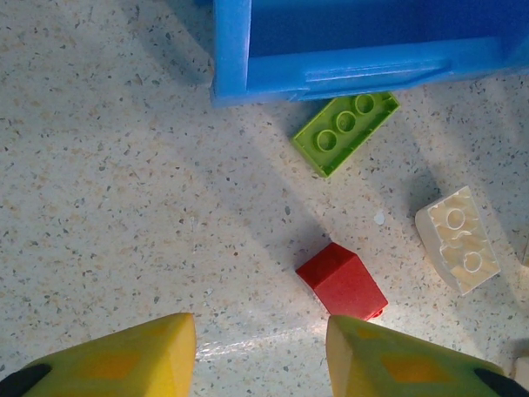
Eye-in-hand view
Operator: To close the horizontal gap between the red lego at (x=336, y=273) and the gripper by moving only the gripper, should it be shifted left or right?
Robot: Right
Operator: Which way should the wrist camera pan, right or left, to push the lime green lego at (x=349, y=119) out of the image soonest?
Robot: Left
